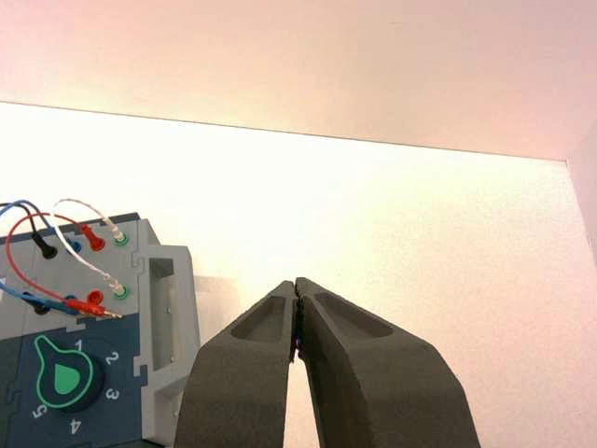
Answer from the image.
- how far away is the green knob at (63, 377) from the camera in this shot
(Unit: millimeters) Answer in JSON.
- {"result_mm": 279}
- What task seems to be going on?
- The robot seems to be getting ready to work with a panel of wires and a dial.
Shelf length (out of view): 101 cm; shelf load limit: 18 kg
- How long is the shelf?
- 101 cm
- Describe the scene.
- A dark two-fingered gripper points at a bright, mostly bare white surface. At the left is a grey and dark blue panel with a numbered dial, colored sockets and several plugged-in wires. The upper part of the view is a plain pinkish area.
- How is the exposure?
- Very bright, washed out in the middle
